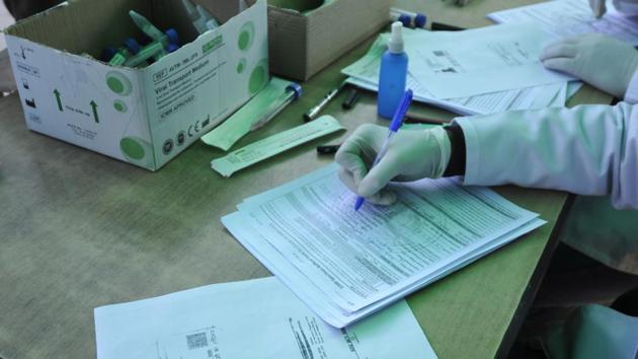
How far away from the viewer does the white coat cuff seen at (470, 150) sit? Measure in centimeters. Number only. 94.1
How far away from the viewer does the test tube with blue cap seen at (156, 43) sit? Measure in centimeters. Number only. 106.5
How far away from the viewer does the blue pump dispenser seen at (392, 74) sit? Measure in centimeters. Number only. 103.7
